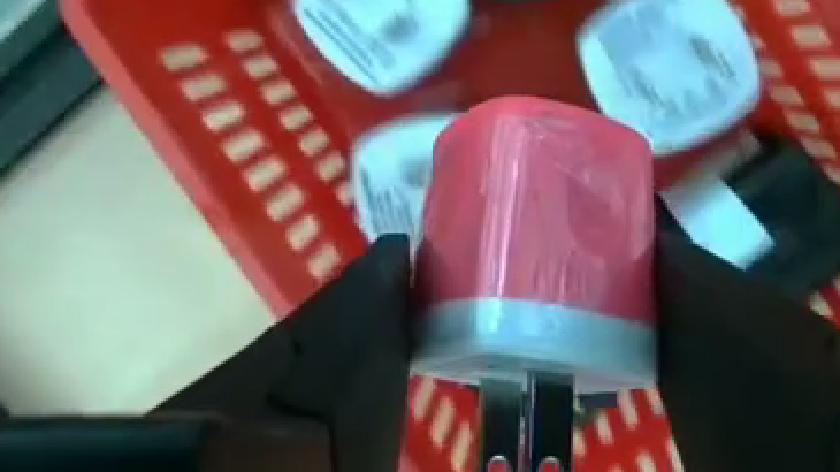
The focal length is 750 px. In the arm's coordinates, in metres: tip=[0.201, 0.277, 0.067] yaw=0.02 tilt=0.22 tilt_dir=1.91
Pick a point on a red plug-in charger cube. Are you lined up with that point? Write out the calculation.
Red plug-in charger cube: at (535, 224)
Spot straight below the gripper: (525, 260)
Offset right in the image ≈ 0.001 m
Offset up in the image ≈ 0.011 m
Image right, in the arm's axes = (cos(yaw), sin(yaw)) = (cos(0.02), sin(0.02)) = (1.000, 0.020)
Image up, in the arm's axes = (-sin(yaw), cos(yaw)) = (-0.020, 1.000)
Move = offset right × image right + offset up × image up = 0.001 × (1.000, 0.020) + 0.011 × (-0.020, 1.000) = (0.001, 0.011) m
Target = tip + move = (0.201, 0.277) + (0.001, 0.011) = (0.202, 0.288) m
Length of the move = √(0.001² + 0.011²) = 0.011 m
Lined up (within 0.02 m)? 0.011 < 0.02, so yes
